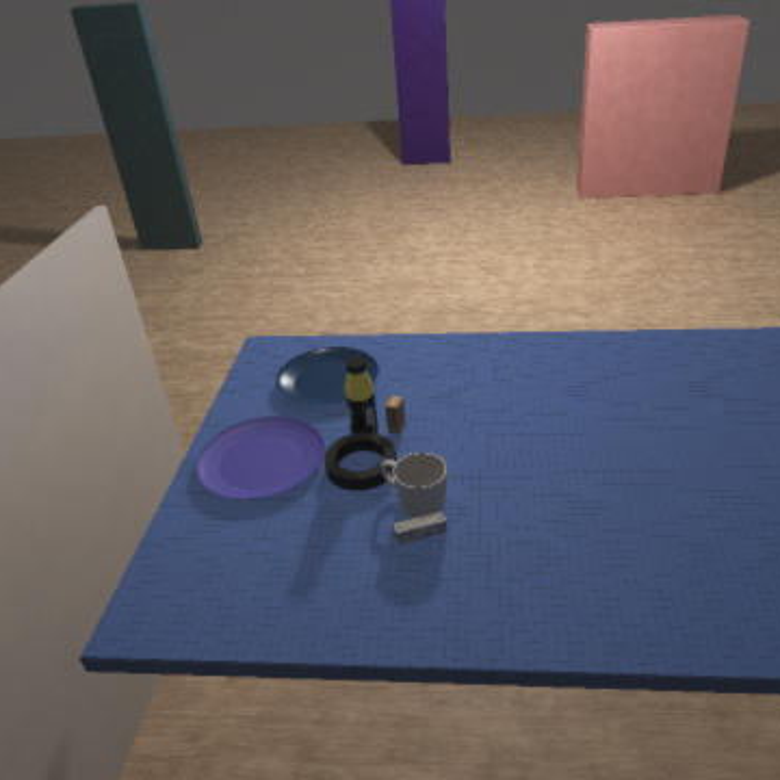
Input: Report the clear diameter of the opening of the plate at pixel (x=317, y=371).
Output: 18.3 centimetres
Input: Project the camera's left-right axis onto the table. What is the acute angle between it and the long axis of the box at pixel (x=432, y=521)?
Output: 15 degrees
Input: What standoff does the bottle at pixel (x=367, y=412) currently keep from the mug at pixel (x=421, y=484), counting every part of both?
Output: 11.0 centimetres
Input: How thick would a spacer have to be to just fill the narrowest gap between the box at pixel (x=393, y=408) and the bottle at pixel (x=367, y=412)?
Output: 1.5 centimetres
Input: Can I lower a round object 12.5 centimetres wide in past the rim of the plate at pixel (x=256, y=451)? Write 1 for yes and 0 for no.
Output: 1
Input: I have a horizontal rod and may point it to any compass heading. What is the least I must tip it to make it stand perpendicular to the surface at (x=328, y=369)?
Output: 88 degrees
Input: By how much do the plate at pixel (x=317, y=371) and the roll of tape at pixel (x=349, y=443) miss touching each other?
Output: 10.6 centimetres
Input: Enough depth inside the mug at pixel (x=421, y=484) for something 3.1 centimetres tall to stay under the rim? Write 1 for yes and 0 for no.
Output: 1
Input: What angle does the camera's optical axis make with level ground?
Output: 34 degrees
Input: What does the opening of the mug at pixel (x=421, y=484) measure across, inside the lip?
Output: 7.2 centimetres
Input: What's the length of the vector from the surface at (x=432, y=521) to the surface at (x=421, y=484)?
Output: 9.6 centimetres
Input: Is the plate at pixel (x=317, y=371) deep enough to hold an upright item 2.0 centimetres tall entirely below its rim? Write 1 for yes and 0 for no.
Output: 0
